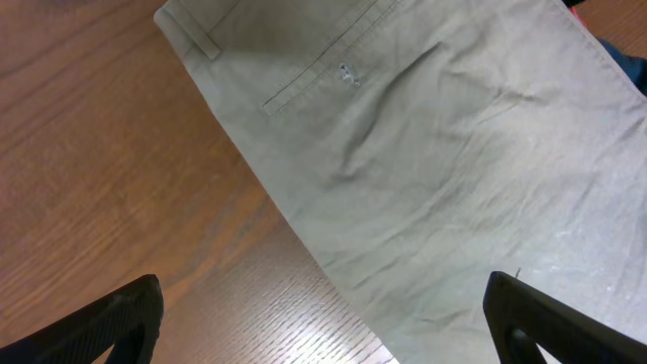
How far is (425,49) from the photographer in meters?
0.245

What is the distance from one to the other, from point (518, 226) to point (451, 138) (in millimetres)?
94

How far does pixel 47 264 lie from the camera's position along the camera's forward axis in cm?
28.2

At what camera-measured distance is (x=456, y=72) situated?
247mm

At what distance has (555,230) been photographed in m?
0.270

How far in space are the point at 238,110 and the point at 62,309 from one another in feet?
0.769

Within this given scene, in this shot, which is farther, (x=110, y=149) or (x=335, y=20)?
(x=110, y=149)

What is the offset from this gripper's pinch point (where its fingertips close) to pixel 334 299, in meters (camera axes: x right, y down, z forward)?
(0.012, 0.072, 0.199)

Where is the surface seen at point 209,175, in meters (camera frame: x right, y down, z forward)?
(-0.097, -0.005, 0.286)

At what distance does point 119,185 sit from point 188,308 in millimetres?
124

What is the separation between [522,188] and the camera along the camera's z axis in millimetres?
262

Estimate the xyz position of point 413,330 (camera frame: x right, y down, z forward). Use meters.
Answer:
(0.080, 0.128, 0.280)

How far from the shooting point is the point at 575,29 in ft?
0.819

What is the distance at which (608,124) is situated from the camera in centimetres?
26.4

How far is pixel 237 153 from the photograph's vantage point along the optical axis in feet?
0.941

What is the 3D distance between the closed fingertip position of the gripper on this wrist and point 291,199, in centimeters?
17.4

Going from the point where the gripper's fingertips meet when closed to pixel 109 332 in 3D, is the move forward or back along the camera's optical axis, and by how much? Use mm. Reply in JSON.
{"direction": "back", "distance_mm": 21}

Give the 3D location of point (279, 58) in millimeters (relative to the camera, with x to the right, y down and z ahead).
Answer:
(-31, -94, 251)

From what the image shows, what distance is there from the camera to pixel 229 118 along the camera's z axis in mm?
260

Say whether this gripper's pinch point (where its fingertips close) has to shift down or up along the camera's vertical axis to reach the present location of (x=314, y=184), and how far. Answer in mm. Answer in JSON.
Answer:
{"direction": "up", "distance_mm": 32}

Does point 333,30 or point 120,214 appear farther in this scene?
point 120,214

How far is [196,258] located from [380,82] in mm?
214

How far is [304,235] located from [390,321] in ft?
0.346

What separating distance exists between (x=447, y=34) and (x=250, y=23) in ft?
0.489

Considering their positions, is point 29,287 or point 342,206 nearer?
point 342,206
